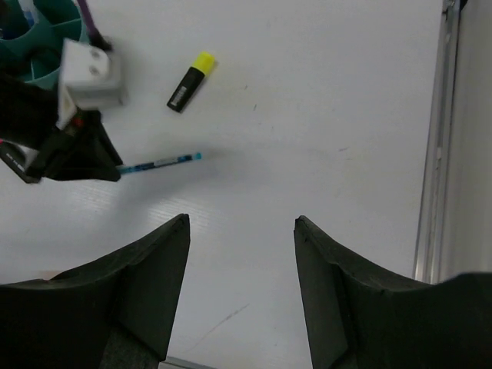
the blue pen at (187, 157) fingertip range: 321 millimeters.
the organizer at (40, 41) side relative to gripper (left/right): Left.
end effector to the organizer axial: 302 millimeters.
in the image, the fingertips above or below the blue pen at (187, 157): Below.
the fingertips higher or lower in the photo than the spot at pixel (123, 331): Higher.
